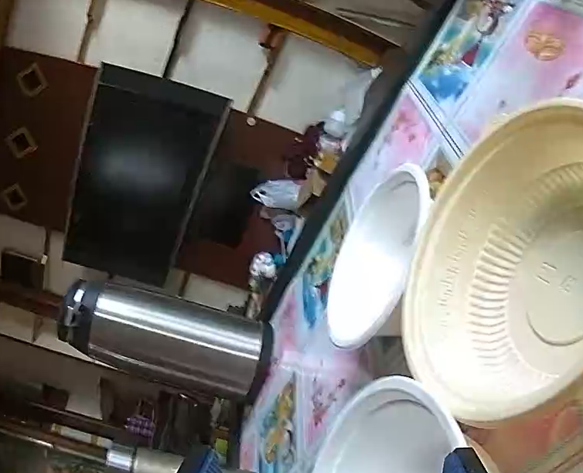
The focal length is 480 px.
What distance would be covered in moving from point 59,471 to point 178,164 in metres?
2.446

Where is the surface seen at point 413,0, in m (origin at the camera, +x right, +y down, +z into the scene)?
(0.529, -1.125, 1.978)

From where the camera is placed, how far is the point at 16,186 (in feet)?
8.494

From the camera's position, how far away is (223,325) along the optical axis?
662mm

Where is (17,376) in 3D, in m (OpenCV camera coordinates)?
(-2.335, 1.049, 3.409)

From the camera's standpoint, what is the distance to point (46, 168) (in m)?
2.531

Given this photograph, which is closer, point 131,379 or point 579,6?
point 579,6

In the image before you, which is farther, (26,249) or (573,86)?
(26,249)

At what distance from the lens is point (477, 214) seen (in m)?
0.241

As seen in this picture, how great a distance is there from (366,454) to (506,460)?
0.266 feet

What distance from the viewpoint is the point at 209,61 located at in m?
2.289

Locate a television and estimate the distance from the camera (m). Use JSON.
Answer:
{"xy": [150, 177], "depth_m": 2.506}

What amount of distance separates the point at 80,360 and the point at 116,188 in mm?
1569

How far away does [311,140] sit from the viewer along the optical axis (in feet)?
7.959

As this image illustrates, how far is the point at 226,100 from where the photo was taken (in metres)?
2.303

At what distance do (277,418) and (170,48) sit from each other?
7.098 ft

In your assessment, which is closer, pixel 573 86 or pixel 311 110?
pixel 573 86

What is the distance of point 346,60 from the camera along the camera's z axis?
229.9cm
